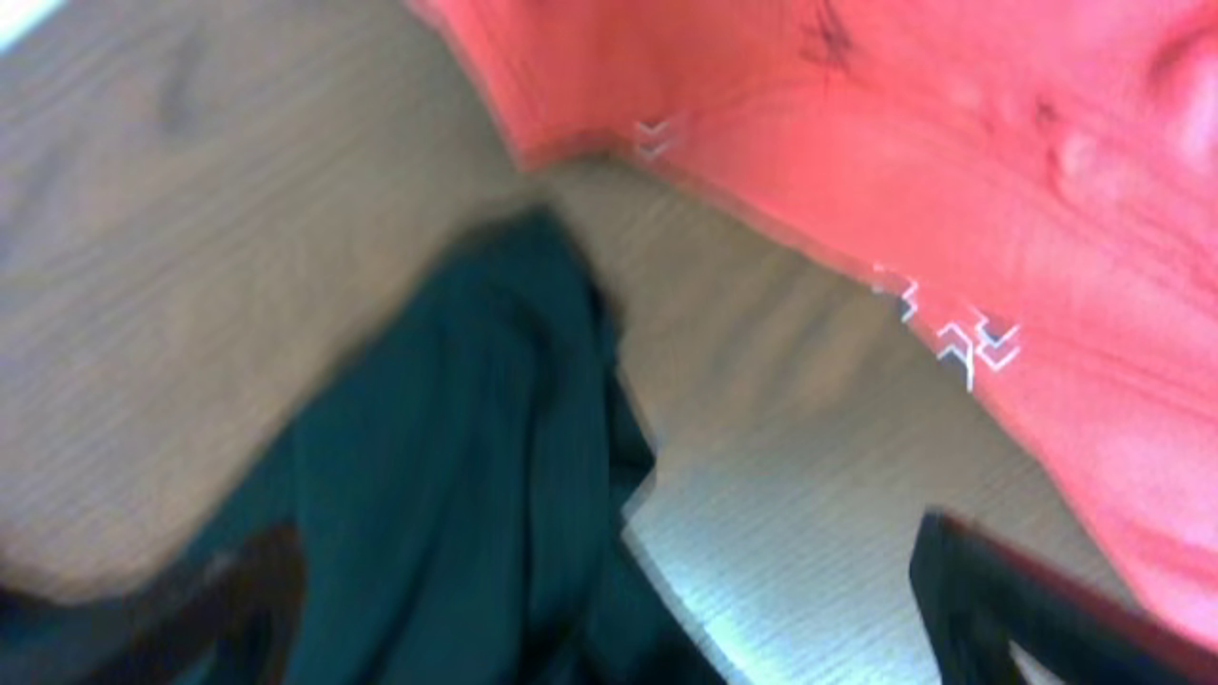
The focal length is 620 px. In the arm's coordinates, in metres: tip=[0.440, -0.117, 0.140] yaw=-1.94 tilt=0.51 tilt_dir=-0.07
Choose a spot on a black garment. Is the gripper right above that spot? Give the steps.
Black garment: pixel (459, 465)
Spot straight below the gripper: (667, 452)
Error right in the image ≈ -0.086 m
Error up in the image ≈ -0.008 m
Image right, in the arm's axes = (cos(yaw), sin(yaw)) = (cos(-1.94), sin(-1.94)) = (-0.361, -0.933)
Image up, in the arm's axes = (-sin(yaw), cos(yaw)) = (0.933, -0.361)
Move = error right · image right + error up · image up = -0.086 · (-0.361, -0.933) + (-0.008) · (0.933, -0.361) = (0.024, 0.083) m
Target = tip + move = (0.440, -0.117) + (0.024, 0.083) = (0.464, -0.034) m
Length of the move = √(0.024² + 0.083²) = 0.086 m
Lined up (within 0.02 m)? 0.086 ≥ 0.02, so no
